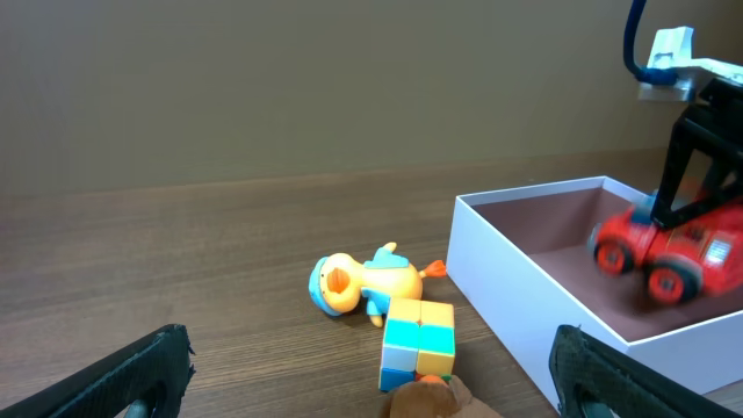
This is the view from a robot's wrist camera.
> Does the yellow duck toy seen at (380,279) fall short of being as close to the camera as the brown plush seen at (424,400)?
Yes
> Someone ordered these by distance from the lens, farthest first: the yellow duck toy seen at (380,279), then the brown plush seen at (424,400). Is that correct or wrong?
Correct
